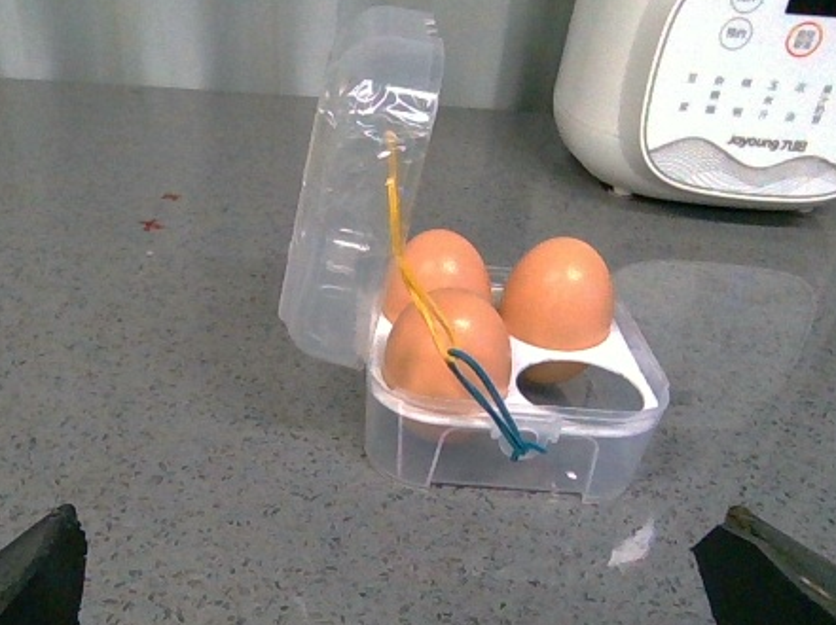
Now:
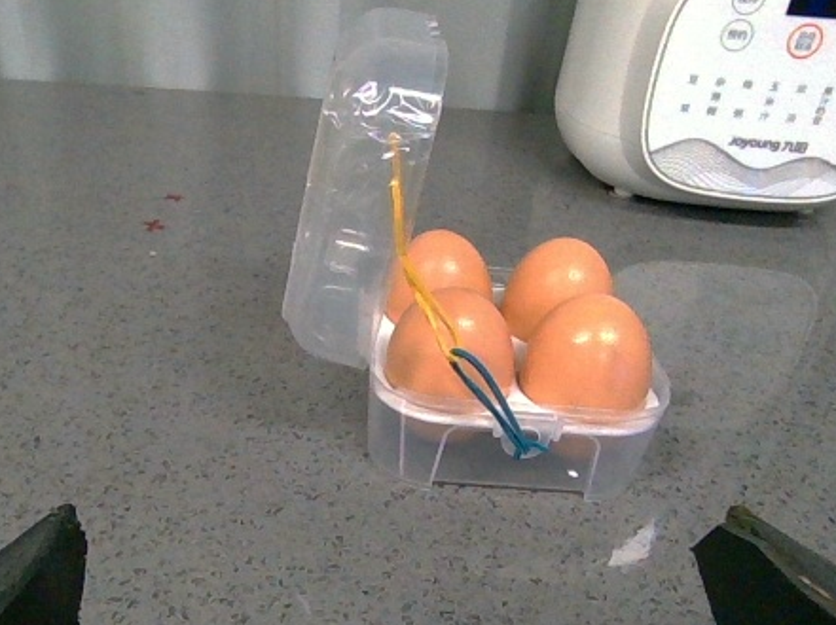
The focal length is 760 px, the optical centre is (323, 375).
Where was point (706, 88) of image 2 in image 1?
[705, 86]
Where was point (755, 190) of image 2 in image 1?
[754, 189]
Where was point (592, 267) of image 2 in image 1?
[590, 267]
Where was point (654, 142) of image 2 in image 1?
[653, 141]
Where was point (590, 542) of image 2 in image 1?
[588, 543]
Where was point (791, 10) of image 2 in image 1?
[790, 8]
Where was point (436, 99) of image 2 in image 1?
[433, 97]
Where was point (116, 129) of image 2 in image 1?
[113, 128]
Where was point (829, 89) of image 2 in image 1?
[828, 88]
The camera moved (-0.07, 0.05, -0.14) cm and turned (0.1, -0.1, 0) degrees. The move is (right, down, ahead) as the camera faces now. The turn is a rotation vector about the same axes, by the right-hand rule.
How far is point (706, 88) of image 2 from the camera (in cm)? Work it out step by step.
Match in image 1: (705, 86)
Lens distortion: small
Corrected for the turn = (705, 86) rotated by (-0.1, 0.1, 0) degrees = (706, 87)
Parallax in y = 87 - 88 = -1 px, too small to triangulate
Depth ≈ 43.7 cm
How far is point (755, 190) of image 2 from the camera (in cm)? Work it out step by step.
Match in image 1: (754, 189)
Lens distortion: small
Corrected for the turn = (754, 189) rotated by (-0.1, 0.1, 0) degrees = (756, 190)
Parallax in x = 756 - 755 = 1 px, too small to triangulate
Depth ≈ 46.3 cm
